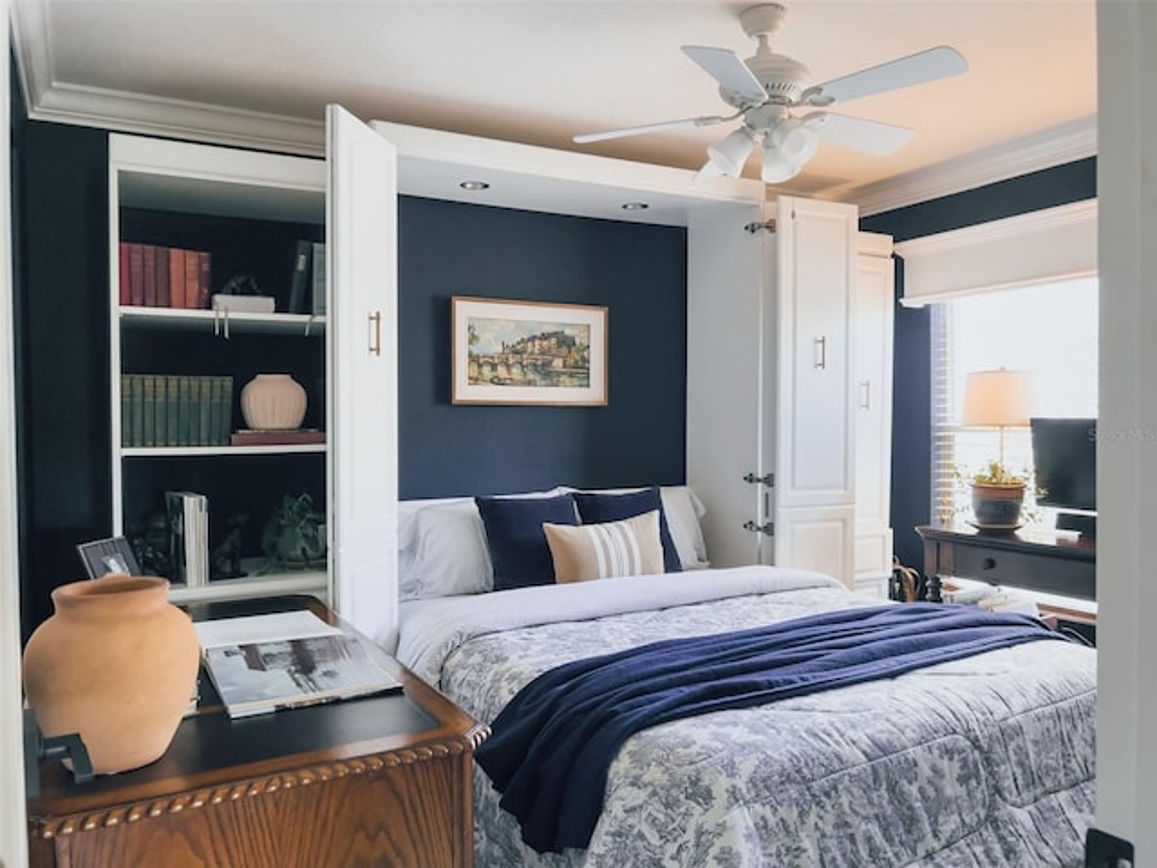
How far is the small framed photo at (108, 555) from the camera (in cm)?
234.0
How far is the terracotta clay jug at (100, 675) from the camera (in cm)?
121.2
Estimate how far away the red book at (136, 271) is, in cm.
298.2
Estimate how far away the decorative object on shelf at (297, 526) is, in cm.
324.6
